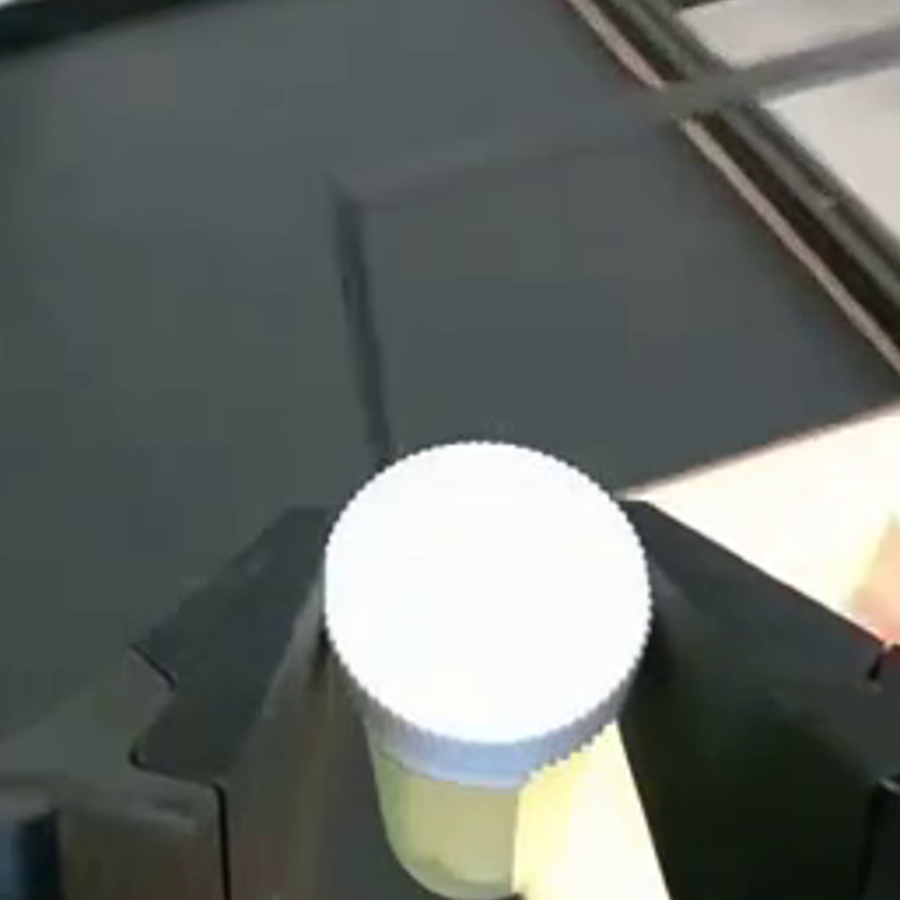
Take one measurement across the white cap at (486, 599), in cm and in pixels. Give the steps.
Physical size ≈ 2.8 cm
Edges: (486, 446), (486, 786)
Apparent size = 786 − 446 = 340 px
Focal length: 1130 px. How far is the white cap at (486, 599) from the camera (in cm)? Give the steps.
Depth = focal length × physical size / apparent size = 1130 × 2.8 / 340 = 9.3 cm
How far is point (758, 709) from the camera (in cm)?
7.0
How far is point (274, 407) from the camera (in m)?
0.42
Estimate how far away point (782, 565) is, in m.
0.30
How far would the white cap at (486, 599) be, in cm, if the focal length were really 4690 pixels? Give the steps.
Depth = focal length × physical size / apparent size = 4690 × 2.8 / 340 = 38.6 cm
